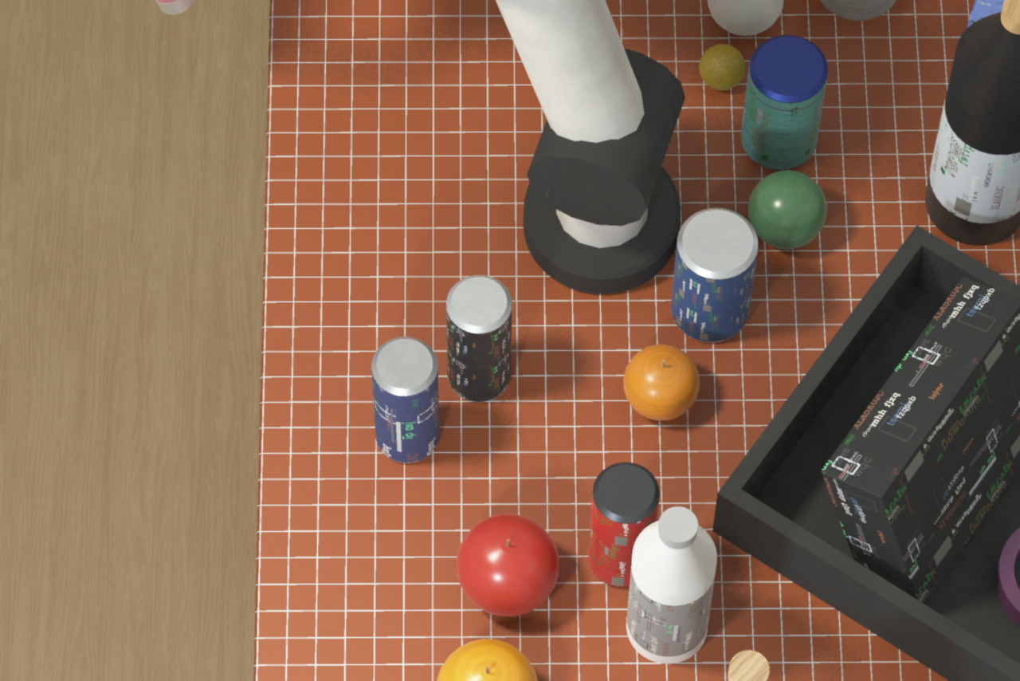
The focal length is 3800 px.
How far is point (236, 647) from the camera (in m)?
4.04
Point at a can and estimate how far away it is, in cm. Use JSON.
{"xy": [406, 399], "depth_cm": 302.8}
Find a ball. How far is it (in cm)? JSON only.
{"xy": [787, 210], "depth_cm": 317.9}
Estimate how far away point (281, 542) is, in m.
3.11
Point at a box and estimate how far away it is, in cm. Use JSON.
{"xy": [934, 442], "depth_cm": 298.2}
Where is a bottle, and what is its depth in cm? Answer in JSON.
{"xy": [671, 588], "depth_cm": 293.1}
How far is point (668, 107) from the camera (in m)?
3.09
